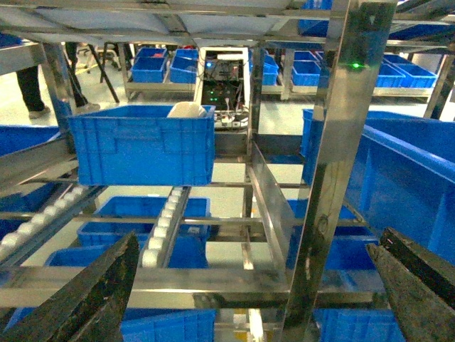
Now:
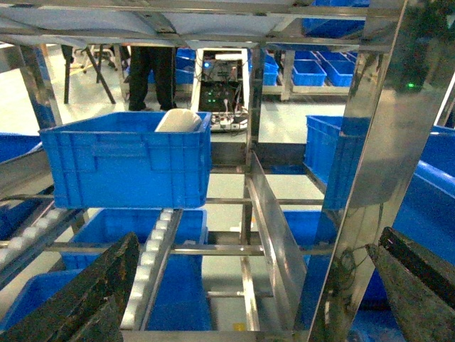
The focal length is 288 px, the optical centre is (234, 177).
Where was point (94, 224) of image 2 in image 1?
[105, 210]
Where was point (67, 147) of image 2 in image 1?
[91, 130]
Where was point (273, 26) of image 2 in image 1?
[271, 26]
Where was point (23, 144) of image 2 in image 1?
[37, 136]
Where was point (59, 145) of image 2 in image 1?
[84, 129]
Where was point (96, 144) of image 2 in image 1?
[116, 128]
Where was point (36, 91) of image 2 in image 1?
[55, 87]
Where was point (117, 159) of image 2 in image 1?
[135, 142]
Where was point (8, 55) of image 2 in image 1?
[34, 53]
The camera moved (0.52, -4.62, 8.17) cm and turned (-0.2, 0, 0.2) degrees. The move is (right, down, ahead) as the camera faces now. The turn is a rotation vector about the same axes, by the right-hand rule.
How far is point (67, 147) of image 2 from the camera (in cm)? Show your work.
Match in image 1: (91, 130)
Lens distortion: small
Without the rotation = (91, 130) rotated by (0.2, 0, -0.2) degrees = (91, 129)
Disparity in x = 91 − 67 = 24 px
Pixels from centre = 91 − 234 = -143 px
Depth = (focal length × move right − pixels from centre × move ahead) / disparity = (288 × 0.52 − (-143) × 8.17) / 24 = (149.76 − (-1168.31)) / 24 = 1318.07 / 24 = 54.9 cm
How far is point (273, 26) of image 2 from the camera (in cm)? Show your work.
Match in image 1: (271, 26)
Lens distortion: small
Without the rotation = (271, 26) rotated by (0.2, 0, -0.2) degrees = (271, 25)
Disparity in x = 271 − 273 = -2 px, too small to triangulate
Depth by eye ≈ 48.5 cm
